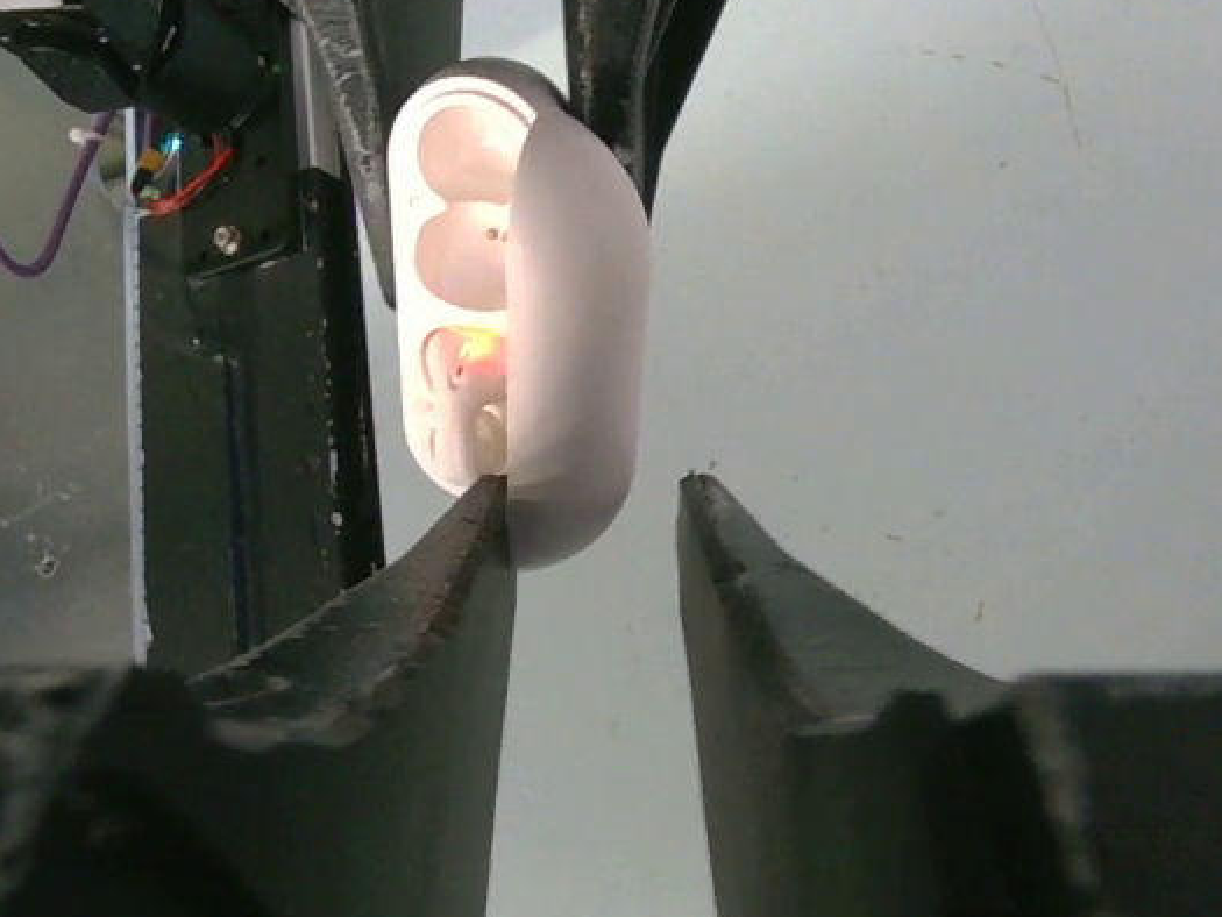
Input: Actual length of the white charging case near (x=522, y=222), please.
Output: 66 millimetres
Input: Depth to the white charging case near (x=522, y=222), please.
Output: 115 millimetres
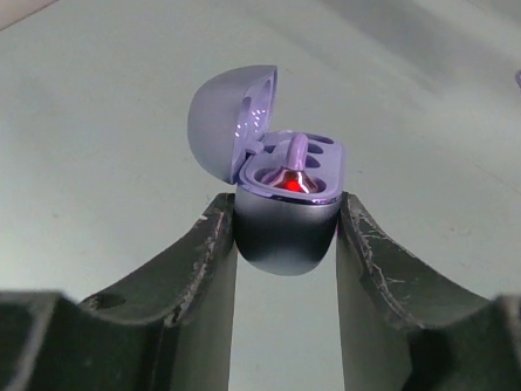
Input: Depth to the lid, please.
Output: 130 millimetres
